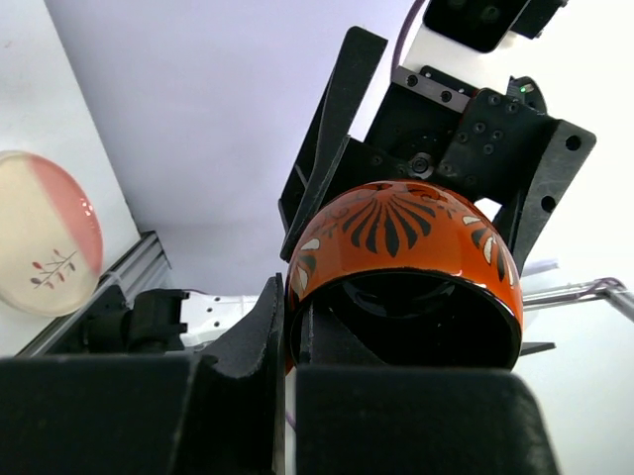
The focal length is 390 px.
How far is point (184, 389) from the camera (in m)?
0.035
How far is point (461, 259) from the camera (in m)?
0.106
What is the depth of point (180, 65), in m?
0.669
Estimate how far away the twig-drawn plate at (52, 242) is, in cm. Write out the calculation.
True span: about 21.0 cm
Edge pixels: (51, 162), (51, 317)
Span in the image = 317 - 162 = 155 px
Depth = focal length * true span / span in the image = 390 * 21.0 / 155 = 52.8 cm
